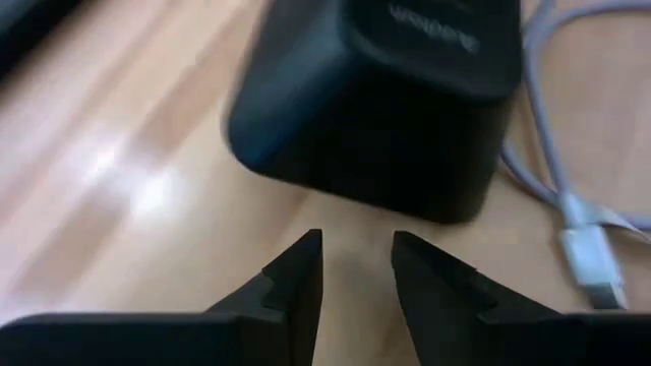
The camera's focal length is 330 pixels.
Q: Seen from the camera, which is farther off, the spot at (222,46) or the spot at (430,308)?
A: spot at (222,46)
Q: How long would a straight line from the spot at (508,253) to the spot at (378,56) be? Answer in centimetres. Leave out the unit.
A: 7.9
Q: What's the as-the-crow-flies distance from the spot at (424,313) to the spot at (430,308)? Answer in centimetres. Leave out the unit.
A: 0.4
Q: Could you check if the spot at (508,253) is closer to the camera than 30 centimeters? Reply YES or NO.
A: YES.
